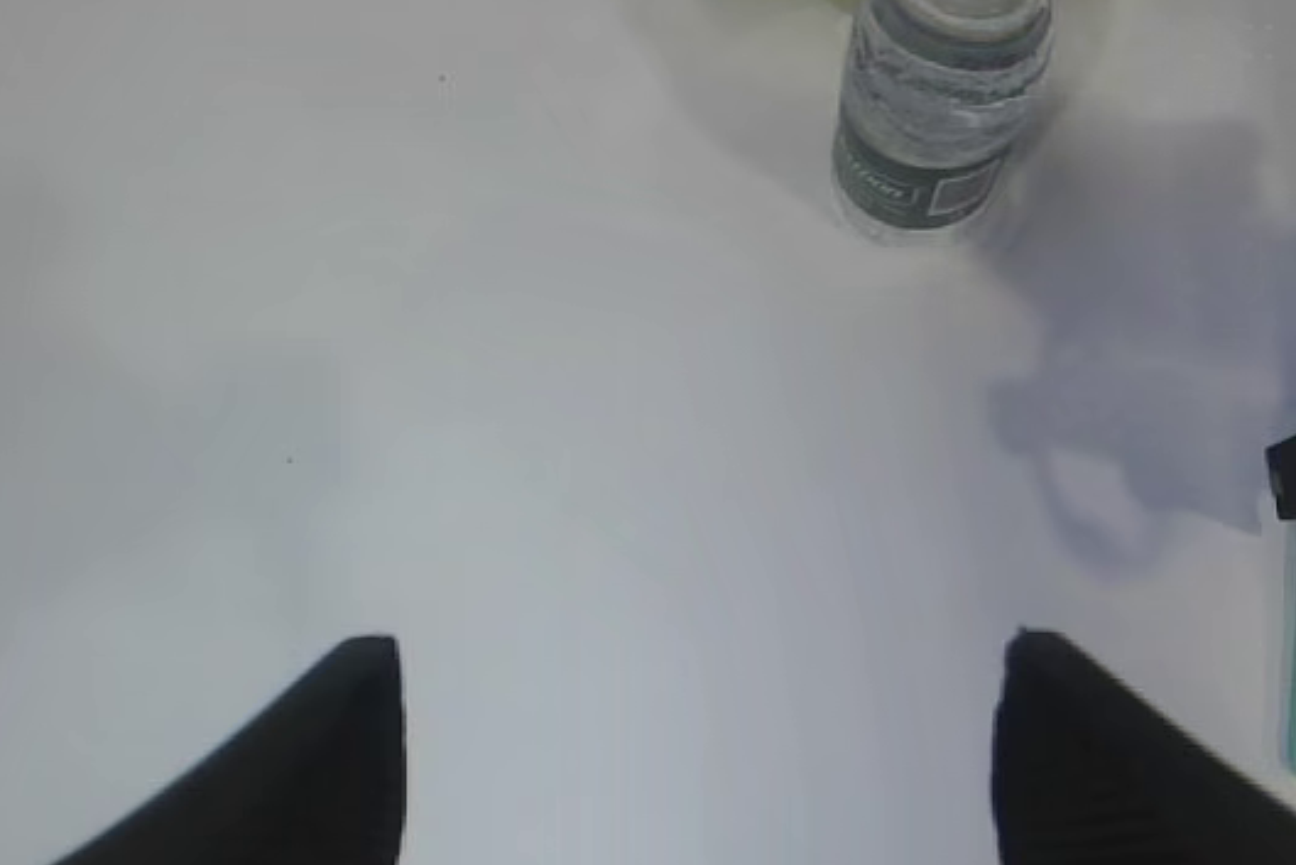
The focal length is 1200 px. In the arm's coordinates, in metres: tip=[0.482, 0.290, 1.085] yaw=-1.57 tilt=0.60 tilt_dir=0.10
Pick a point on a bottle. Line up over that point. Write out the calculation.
Bottle: at (949, 45)
Spot straight below the gripper: (748, 697)
Gap right in the image ≈ 0.057 m
Gap up in the image ≈ 0.172 m
Image right, in the arm's axes = (cos(yaw), sin(yaw)) = (cos(-1.57), sin(-1.57)) = (0.001, -1.000)
Image up, in the arm's axes = (-sin(yaw), cos(yaw)) = (1.000, 0.001)
Move = gap right · image right + gap up · image up = 0.057 · (0.001, -1.000) + 0.172 · (1.000, 0.001) = (0.172, -0.057) m
Target = tip + move = (0.482, 0.290) + (0.172, -0.057) = (0.654, 0.233) m
Distance to move = √(0.172² + (-0.057)²) = 0.181 m
Lined up before the move (within 0.02 m)? 0.181 ≥ 0.02, so no
